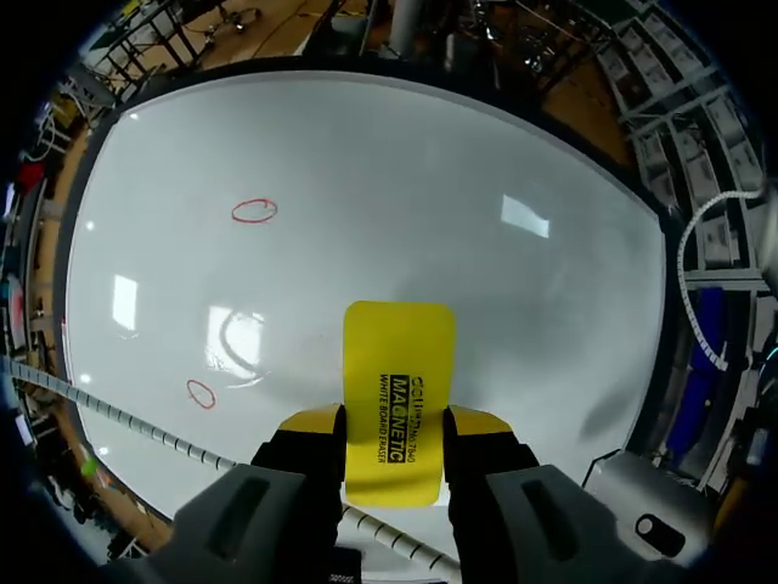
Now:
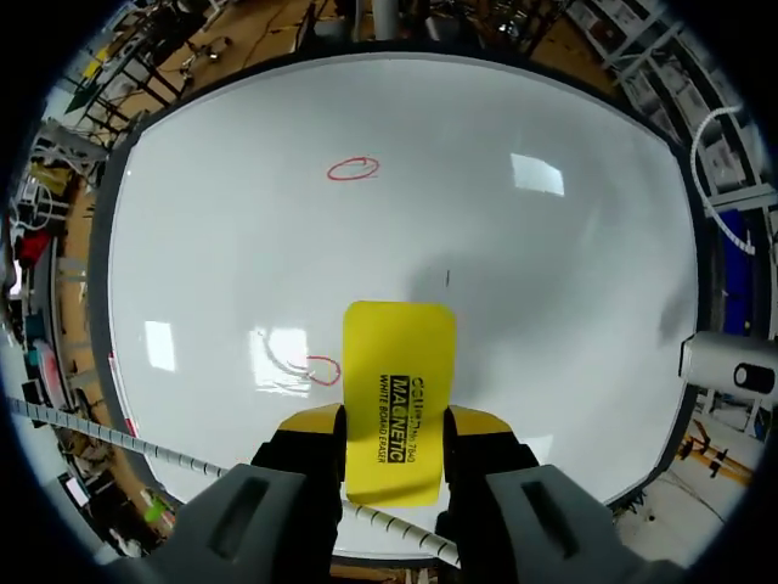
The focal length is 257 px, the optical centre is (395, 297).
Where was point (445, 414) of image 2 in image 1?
on the gripper
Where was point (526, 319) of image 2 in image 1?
hidden
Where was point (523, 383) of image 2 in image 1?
hidden
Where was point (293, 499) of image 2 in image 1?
on the gripper
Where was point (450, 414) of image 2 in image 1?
on the gripper
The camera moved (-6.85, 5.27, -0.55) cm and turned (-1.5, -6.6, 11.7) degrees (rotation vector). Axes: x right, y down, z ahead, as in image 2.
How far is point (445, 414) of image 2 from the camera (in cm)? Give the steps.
In image 1: it moves with the camera, so can't triangulate
Depth ≈ 10.1 cm
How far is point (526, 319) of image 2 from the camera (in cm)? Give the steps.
In image 1: hidden, so can't triangulate
Depth ≈ 18.4 cm
